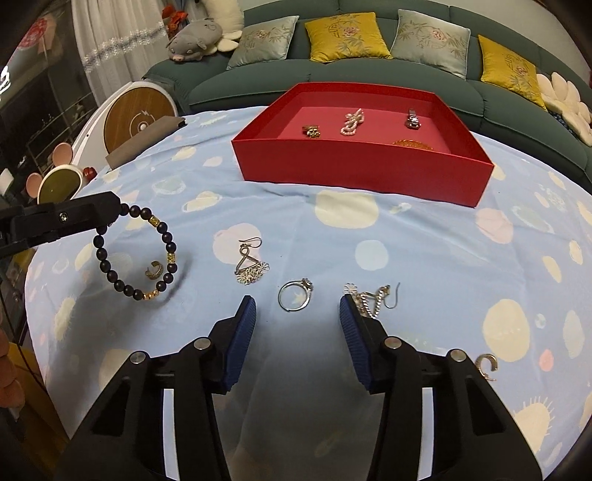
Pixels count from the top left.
- What depth does the camera see pixel (178, 66) at?
- ~34.9 inches.
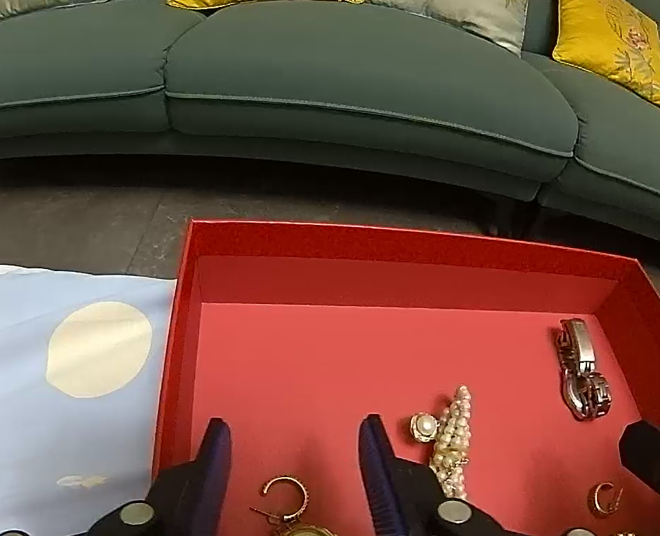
- What depth does the camera see pixel (58, 443) at?
- ~5.3 inches.
